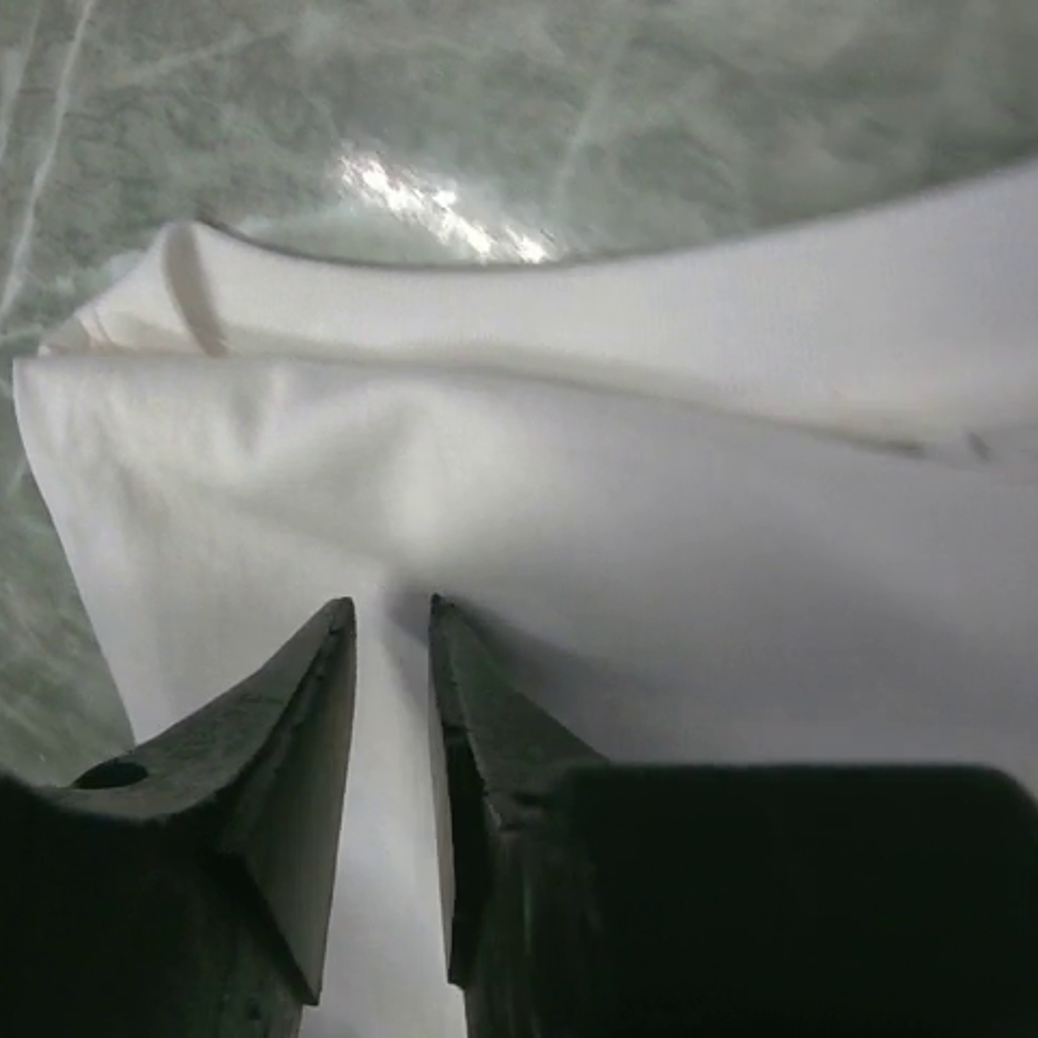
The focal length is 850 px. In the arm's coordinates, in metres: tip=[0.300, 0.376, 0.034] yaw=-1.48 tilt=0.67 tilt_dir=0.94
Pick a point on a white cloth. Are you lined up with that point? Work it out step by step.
White cloth: at (716, 582)
Going straight down, the gripper lands at: (404, 606)
Gap right in the image ≈ 0.052 m
Gap up in the image ≈ 0.018 m
Image right, in the arm's axes = (cos(yaw), sin(yaw)) = (cos(-1.48), sin(-1.48)) = (0.091, -0.996)
Image up, in the arm's axes = (-sin(yaw), cos(yaw)) = (0.996, 0.091)
Move = gap right * image right + gap up * image up = 0.052 * (0.091, -0.996) + 0.018 * (0.996, 0.091) = (0.023, -0.050) m
Goal = tip + move = (0.300, 0.376) + (0.023, -0.050) = (0.323, 0.326) m
Length of the move = sqrt(0.023^2 + (-0.050)^2) = 0.055 m
Lined up (within 0.02 m)? 0.055 >= 0.02, so no
